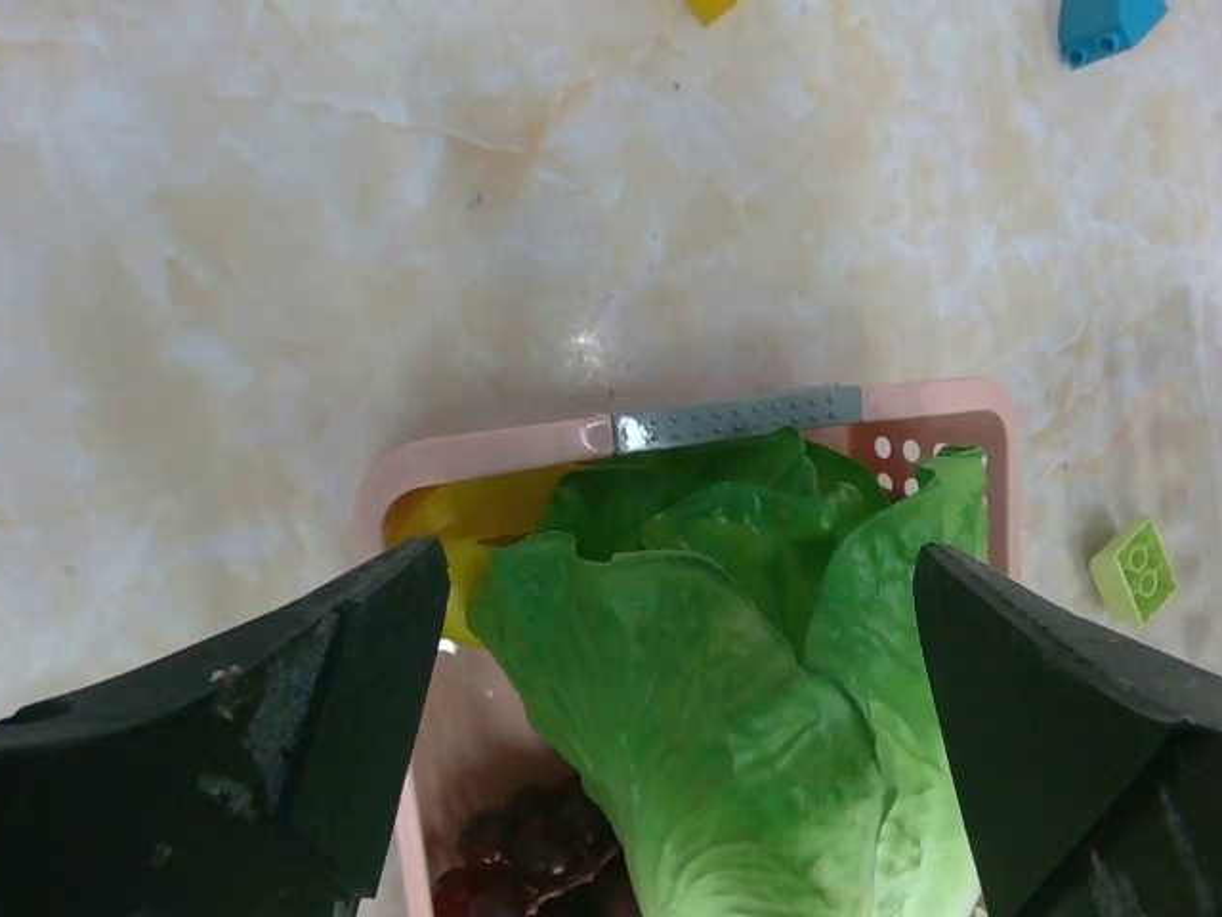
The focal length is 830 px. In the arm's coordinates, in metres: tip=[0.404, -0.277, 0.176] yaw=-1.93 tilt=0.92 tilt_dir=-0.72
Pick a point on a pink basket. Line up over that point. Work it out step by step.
Pink basket: pixel (484, 755)
Going straight down, the gripper lands at: (620, 546)
Gap right in the image ≈ -0.002 m
Gap up in the image ≈ -0.092 m
Image right, in the arm's axes = (cos(yaw), sin(yaw)) = (cos(-1.93), sin(-1.93)) = (-0.352, -0.936)
Image up, in the arm's axes = (-sin(yaw), cos(yaw)) = (0.936, -0.352)
Move = gap right * image right + gap up * image up = -0.002 * (-0.352, -0.936) + (-0.092) * (0.936, -0.352) = (-0.085, 0.034) m
New position = tip + move = (0.404, -0.277) + (-0.085, 0.034) = (0.319, -0.243) m
Length of the move = sqrt((-0.085)^2 + 0.034^2) = 0.092 m
Lined up already (within 0.02 m)? 0.092 >= 0.02, so no
